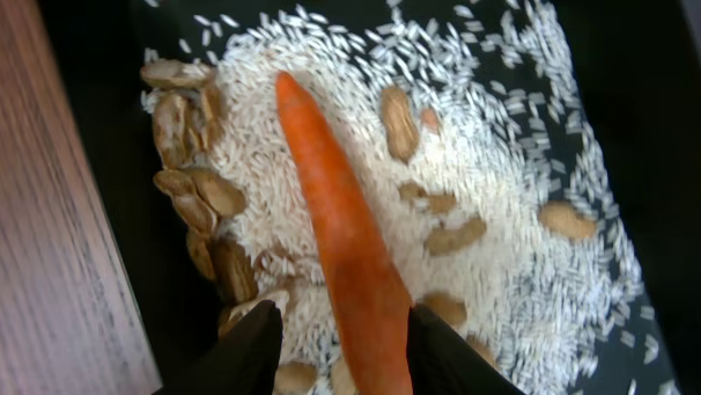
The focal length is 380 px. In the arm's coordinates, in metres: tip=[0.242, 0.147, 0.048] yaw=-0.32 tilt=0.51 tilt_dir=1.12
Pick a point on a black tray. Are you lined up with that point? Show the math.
Black tray: at (652, 48)
Where the gripper would land: (336, 291)
Offset right in the picture ≈ 0.106 m
Offset up in the picture ≈ 0.083 m
Picture right, in the arm's axes = (cos(yaw), sin(yaw)) = (cos(-0.32), sin(-0.32)) = (0.949, -0.315)
Picture up, in the arm's axes = (-sin(yaw), cos(yaw)) = (0.315, 0.949)
Move = offset right * picture right + offset up * picture up = 0.106 * (0.949, -0.315) + 0.083 * (0.315, 0.949) = (0.127, 0.045) m
New position = tip + move = (0.242, 0.147) + (0.127, 0.045) = (0.369, 0.192) m
Distance to move = sqrt(0.127^2 + 0.045^2) = 0.135 m
Lined up (within 0.02 m)? 0.135 >= 0.02, so no
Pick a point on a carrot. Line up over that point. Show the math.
Carrot: at (326, 187)
Where the gripper would land: (336, 291)
Offset right in the picture ≈ -0.003 m
Offset up in the picture ≈ 0.035 m
Picture right, in the arm's axes = (cos(yaw), sin(yaw)) = (cos(-0.32), sin(-0.32)) = (0.949, -0.315)
Picture up, in the arm's axes = (-sin(yaw), cos(yaw)) = (0.315, 0.949)
Move = offset right * picture right + offset up * picture up = -0.003 * (0.949, -0.315) + 0.035 * (0.315, 0.949) = (0.008, 0.034) m
New position = tip + move = (0.242, 0.147) + (0.008, 0.034) = (0.250, 0.181) m
Distance to move = sqrt(0.008^2 + 0.034^2) = 0.035 m
Lined up already (within 0.02 m)? 0.035 >= 0.02, so no
